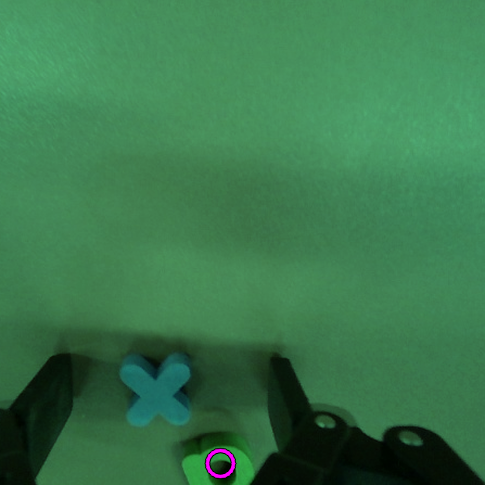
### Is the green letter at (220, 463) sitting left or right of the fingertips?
Right.

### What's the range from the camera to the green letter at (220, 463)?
15.7 cm.

